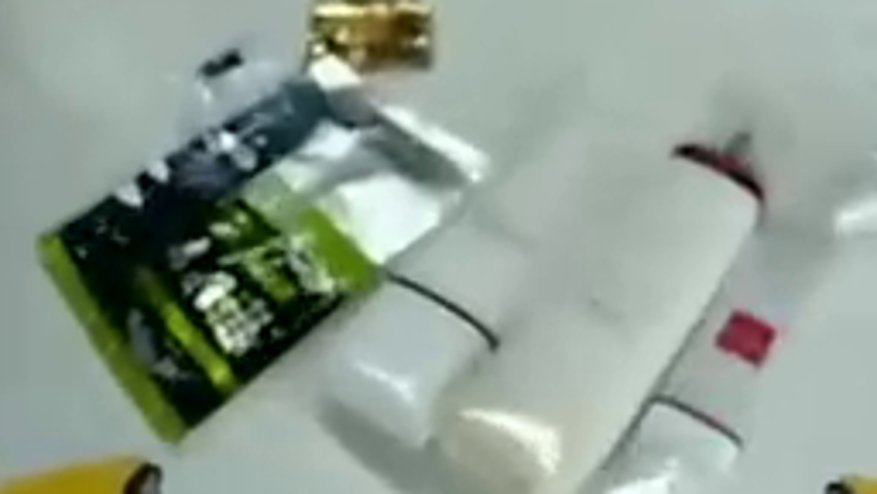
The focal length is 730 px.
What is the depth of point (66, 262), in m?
0.25
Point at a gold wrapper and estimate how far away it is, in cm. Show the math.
Pixel: (375, 29)
Opposite edges: (310, 32), (433, 32)
Size in pixels = 433 − 310 = 123 px
Actual size ≈ 6.3 cm
Distance from the camera = focal length × actual size ÷ size in pixels = 730 × 6.3 ÷ 123 = 37.4 cm
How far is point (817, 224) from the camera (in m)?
0.23
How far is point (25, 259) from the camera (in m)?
0.26
